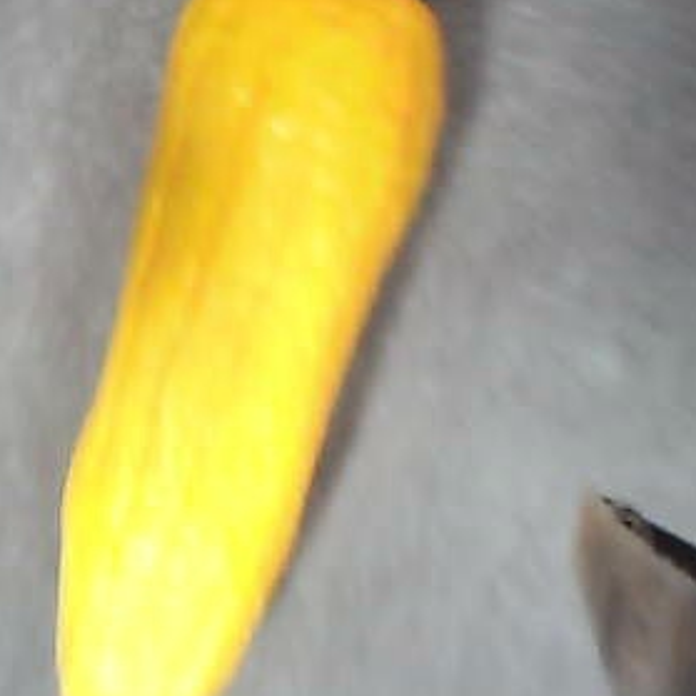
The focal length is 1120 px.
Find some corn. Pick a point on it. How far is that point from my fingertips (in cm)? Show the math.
Where the fingertips would meet: pixel (210, 520), depth ≈ 13.4 cm
Corn: pixel (243, 335), depth ≈ 16.7 cm
Ahead = object depth - fingertip depth = 16.7 - 13.4 = 3.3 cm
Right of the fingertips ≈ 0.5 cm
Down from the fingertips ≈ -2.1 cm
Total distance = sqrt(ahead^2 + right^2 + down^2) = sqrt(3.3^2 + 0.5^2 + (-2.1)^2) = 3.9 cm
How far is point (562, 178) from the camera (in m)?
0.193
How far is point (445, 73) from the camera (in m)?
0.194
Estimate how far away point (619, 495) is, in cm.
19.8
